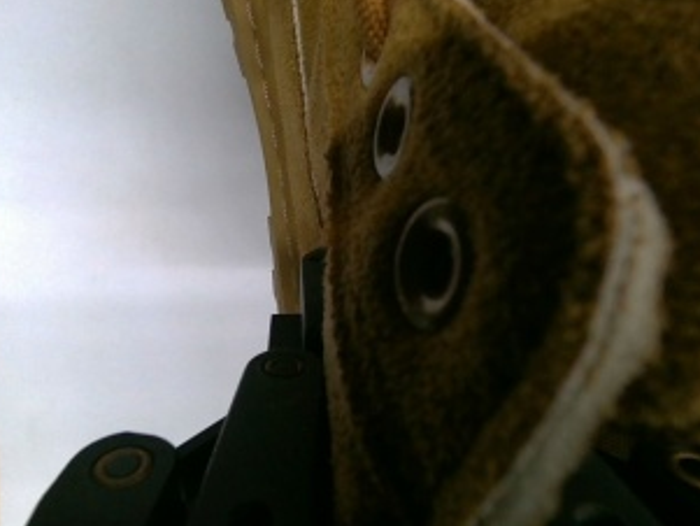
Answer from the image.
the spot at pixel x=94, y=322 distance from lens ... 264 mm
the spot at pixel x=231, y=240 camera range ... 273 mm
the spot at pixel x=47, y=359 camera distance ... 262 mm
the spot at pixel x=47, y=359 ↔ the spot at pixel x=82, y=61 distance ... 157 mm
